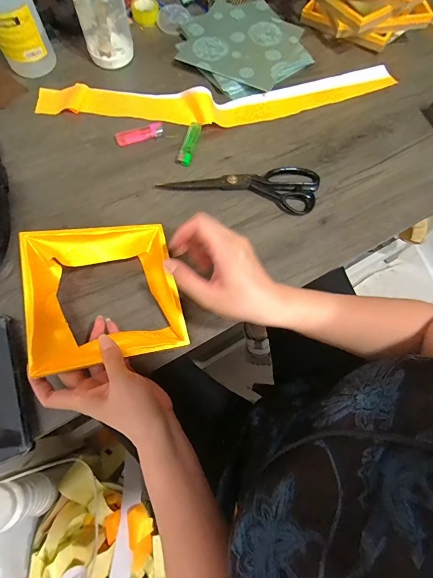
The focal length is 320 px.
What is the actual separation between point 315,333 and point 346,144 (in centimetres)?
35.3

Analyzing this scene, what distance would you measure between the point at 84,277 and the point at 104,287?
3.1 cm

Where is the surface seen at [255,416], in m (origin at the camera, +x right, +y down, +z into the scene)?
(0.061, 0.199, 0.497)

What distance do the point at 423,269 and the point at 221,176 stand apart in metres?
1.146

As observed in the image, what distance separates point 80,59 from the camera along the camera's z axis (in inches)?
22.91

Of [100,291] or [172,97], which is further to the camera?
[172,97]

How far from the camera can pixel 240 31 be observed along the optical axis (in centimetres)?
59.5

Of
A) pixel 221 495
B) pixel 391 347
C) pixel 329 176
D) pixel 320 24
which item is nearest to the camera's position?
pixel 391 347

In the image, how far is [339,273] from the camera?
552 millimetres

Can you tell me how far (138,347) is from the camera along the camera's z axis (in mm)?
364

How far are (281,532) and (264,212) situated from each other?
15.05 inches

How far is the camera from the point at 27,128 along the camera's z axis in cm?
51.7

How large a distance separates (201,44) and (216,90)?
97 mm

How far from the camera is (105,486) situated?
732 mm

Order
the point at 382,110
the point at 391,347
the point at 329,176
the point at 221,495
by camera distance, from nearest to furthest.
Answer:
the point at 391,347 → the point at 221,495 → the point at 329,176 → the point at 382,110

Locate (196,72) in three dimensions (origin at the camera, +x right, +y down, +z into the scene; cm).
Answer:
(-3.5, -38.4, 56.5)

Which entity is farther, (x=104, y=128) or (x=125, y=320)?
(x=104, y=128)

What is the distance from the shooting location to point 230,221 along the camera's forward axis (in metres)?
0.476

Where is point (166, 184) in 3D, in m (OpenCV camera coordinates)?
(-0.076, -0.158, 0.480)

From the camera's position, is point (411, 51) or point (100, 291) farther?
point (411, 51)

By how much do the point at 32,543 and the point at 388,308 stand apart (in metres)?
0.869

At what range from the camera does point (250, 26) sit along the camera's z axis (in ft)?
1.964

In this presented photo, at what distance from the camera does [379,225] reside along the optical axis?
0.477 m
